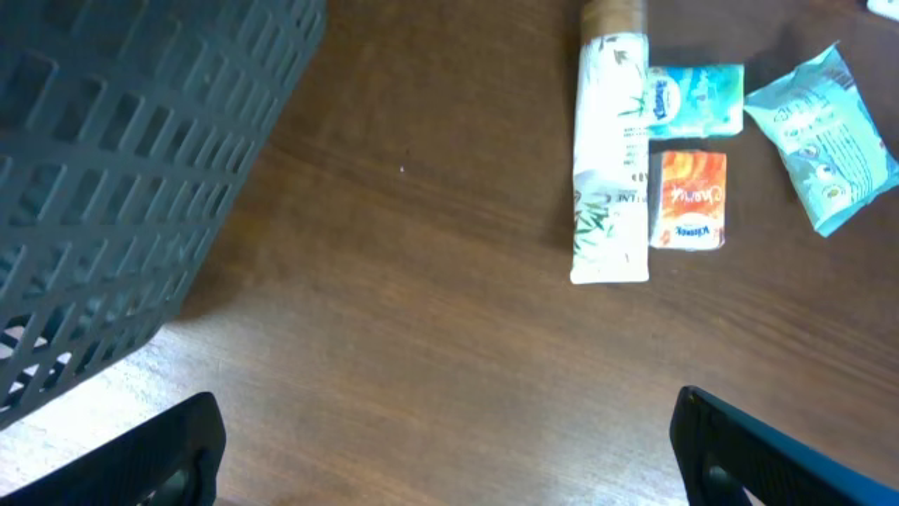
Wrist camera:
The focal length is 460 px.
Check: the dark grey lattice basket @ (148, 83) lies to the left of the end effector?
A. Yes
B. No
A. Yes

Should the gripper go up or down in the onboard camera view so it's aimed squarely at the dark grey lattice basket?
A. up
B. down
A. up

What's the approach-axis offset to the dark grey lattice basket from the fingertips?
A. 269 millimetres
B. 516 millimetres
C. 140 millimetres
C. 140 millimetres

